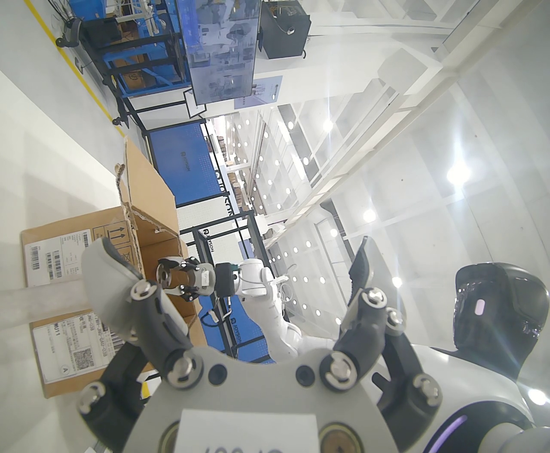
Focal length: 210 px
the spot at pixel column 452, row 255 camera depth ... 4.46 m
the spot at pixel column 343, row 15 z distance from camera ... 3.22 m
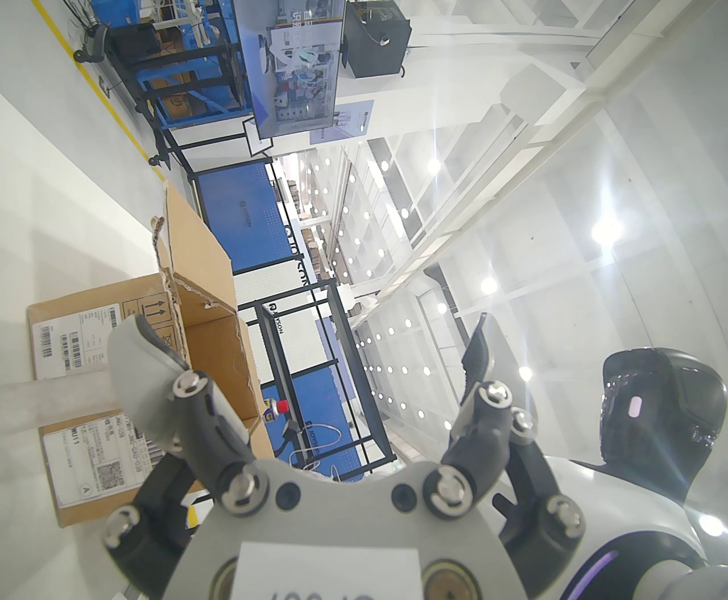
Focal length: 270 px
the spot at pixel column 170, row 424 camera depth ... 0.08 m
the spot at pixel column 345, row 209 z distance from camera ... 6.01 m
